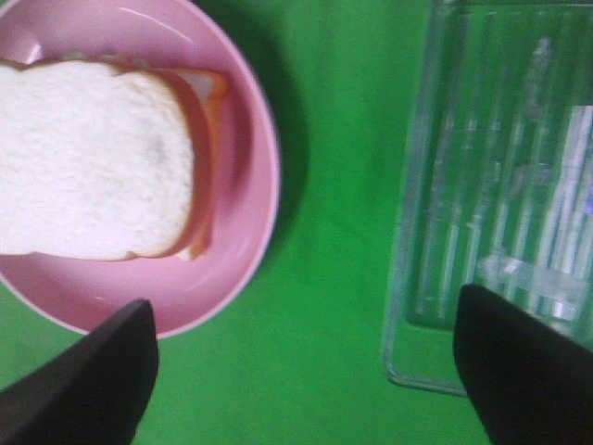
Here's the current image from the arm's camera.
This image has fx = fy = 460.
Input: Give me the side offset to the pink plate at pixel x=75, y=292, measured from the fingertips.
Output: Close to 13.8 centimeters left.
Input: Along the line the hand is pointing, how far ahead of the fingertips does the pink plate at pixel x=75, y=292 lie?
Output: About 16.1 centimeters, forward only.
